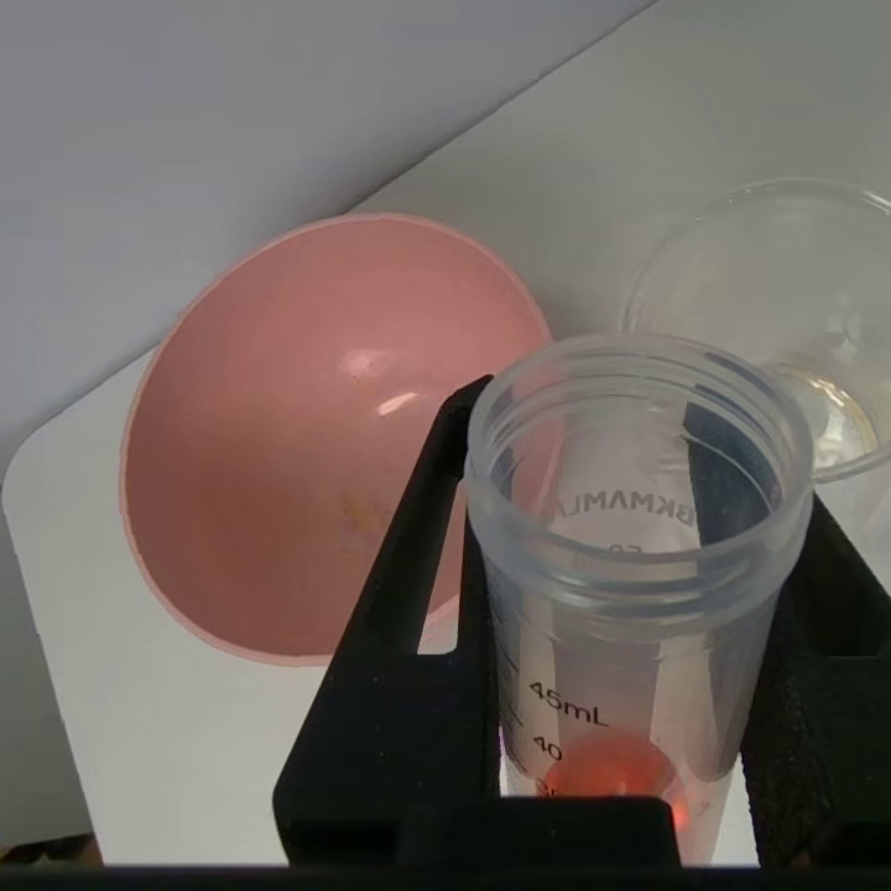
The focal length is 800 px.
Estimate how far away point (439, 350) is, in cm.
31.0
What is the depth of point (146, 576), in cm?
24.5
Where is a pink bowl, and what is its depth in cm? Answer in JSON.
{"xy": [316, 357], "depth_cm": 31.1}
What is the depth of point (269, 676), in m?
0.315
